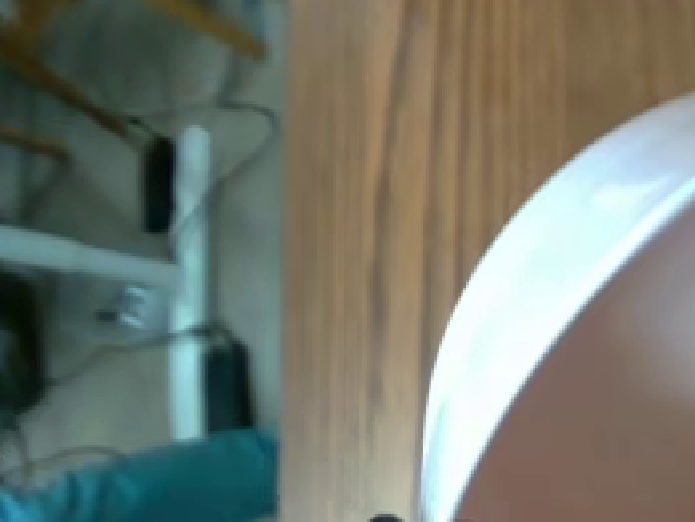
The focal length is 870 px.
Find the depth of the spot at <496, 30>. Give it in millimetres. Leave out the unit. 334
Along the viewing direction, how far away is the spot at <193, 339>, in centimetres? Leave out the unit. 166.1
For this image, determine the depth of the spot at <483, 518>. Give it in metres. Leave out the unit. 0.122
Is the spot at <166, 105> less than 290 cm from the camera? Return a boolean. True
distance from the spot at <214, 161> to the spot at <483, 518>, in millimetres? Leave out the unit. 1632
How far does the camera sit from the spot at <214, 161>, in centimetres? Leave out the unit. 171.5
